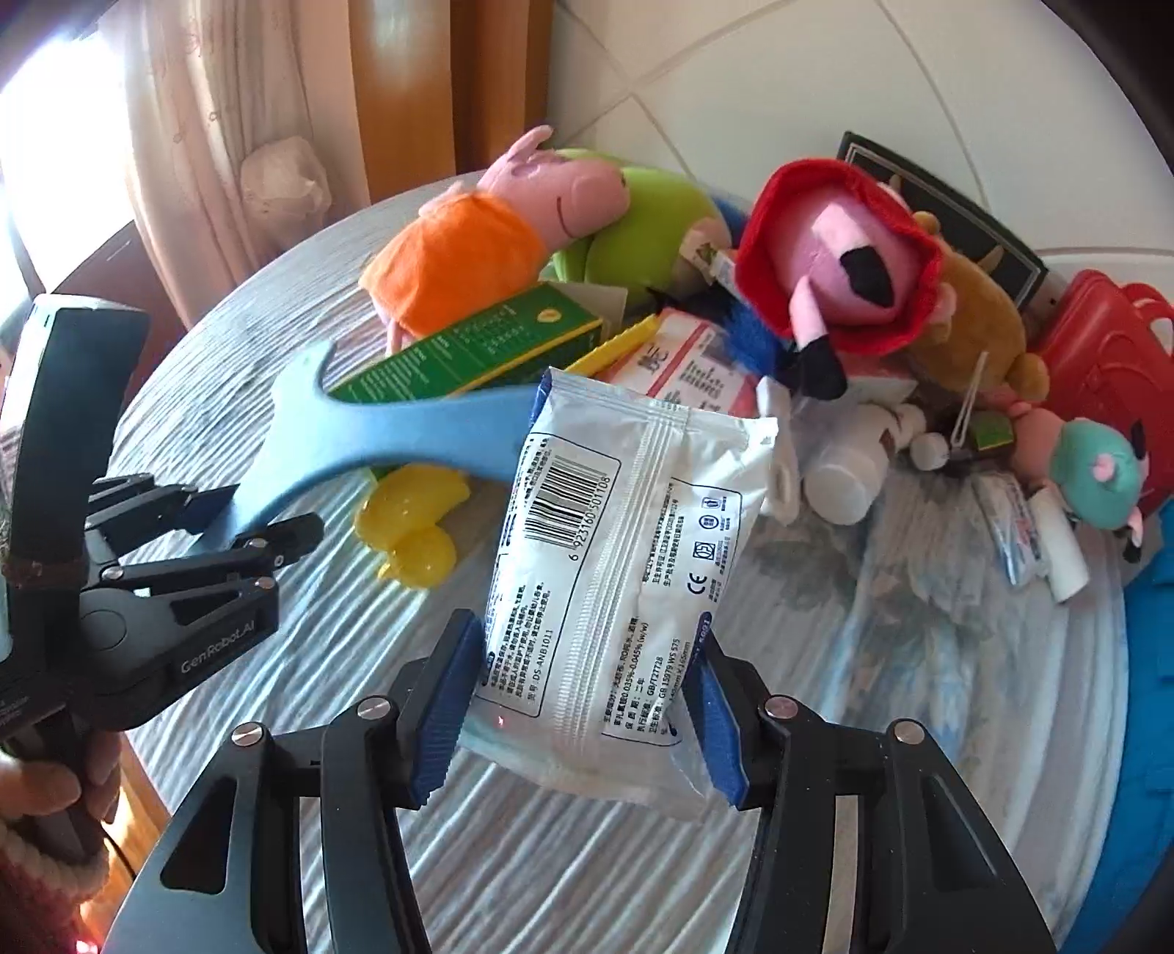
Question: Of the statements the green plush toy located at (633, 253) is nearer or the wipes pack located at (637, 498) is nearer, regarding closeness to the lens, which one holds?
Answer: The wipes pack is nearer.

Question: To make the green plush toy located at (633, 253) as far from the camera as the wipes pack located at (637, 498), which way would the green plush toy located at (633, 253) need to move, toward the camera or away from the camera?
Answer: Toward the camera.

